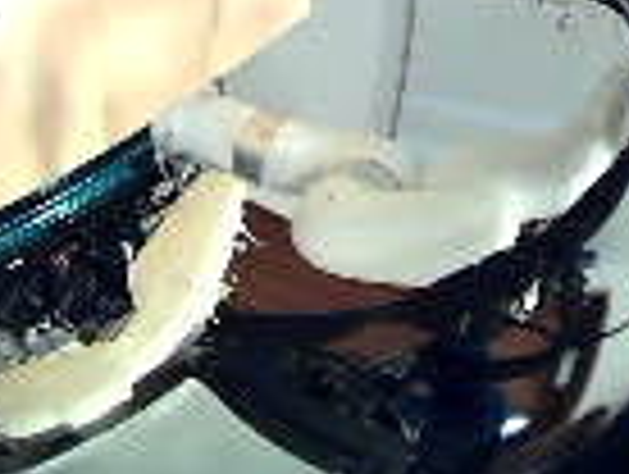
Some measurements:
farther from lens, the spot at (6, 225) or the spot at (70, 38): The spot at (6, 225).
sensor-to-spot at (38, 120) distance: 9.8in.
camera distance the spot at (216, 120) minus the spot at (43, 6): 10.4in.
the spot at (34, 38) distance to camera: 7.6in.
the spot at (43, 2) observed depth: 6.9in.
